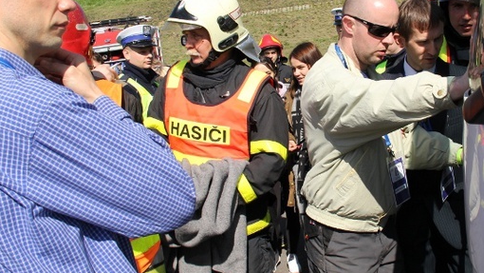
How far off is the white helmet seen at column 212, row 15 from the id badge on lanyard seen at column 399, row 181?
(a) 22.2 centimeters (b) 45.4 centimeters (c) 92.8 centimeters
(c)
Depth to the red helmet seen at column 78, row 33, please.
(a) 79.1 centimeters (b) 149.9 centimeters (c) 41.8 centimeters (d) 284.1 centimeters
(d)
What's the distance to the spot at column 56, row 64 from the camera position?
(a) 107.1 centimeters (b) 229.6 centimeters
(b)
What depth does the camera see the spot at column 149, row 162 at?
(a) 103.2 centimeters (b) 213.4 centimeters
(b)
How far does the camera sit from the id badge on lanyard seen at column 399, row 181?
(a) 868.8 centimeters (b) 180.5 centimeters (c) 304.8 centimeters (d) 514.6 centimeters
(c)
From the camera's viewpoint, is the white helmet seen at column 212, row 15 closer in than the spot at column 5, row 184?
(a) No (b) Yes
(a)
